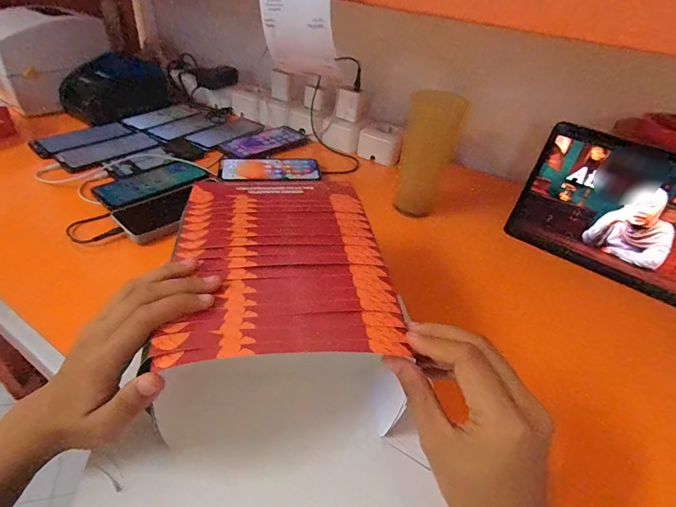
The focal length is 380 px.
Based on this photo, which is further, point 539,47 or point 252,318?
point 539,47

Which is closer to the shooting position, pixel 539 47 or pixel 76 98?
pixel 539 47

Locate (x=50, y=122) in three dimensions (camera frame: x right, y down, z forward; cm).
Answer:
(-59.0, -26.8, 74.2)

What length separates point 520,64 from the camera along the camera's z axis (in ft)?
2.154

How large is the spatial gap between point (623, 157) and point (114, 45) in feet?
3.096

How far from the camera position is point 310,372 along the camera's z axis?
36.1 cm

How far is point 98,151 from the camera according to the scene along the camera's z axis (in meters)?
0.680

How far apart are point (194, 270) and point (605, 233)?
50.9 centimetres

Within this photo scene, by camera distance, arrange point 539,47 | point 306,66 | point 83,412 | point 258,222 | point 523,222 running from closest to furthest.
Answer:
1. point 83,412
2. point 258,222
3. point 306,66
4. point 523,222
5. point 539,47

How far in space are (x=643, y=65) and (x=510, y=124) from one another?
0.184m

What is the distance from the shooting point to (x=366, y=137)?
747mm

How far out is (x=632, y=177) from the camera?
48.6 centimetres

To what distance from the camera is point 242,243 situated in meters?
0.313

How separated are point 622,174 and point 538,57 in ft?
0.879

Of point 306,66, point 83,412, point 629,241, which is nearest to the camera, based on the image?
point 83,412

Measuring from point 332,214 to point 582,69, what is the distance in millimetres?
527

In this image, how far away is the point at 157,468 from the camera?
29.3 centimetres

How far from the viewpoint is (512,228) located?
1.902 ft

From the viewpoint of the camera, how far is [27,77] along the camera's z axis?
702mm

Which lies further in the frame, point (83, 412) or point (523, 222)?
point (523, 222)

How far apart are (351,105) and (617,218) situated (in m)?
0.462

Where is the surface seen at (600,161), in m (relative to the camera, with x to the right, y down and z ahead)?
(0.317, -0.112, 0.499)

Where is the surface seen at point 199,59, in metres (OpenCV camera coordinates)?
(-0.349, -0.484, 0.932)
